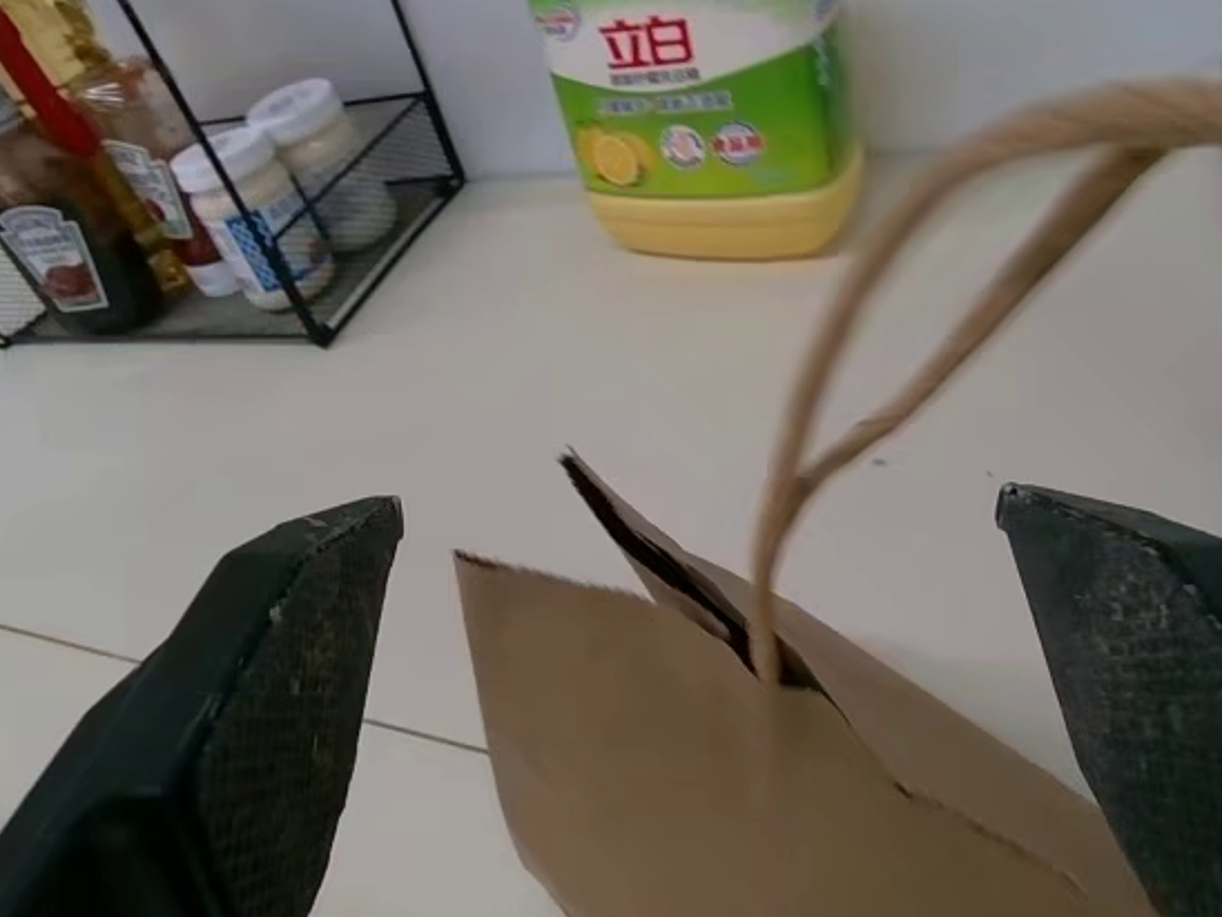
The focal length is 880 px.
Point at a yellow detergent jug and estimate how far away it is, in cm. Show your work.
Pixel: (692, 74)
Edges: (556, 91), (845, 64)
Size in pixels = √((845 - 556)² + (91 - 64)²) = 290 px
True size ≈ 14.2 cm
Depth = focal length · true size / size in pixels = 880 · 14.2 / 290 = 43.1 cm
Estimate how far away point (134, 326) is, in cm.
58.5
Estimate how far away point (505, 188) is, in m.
0.616
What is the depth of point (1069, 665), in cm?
8.7
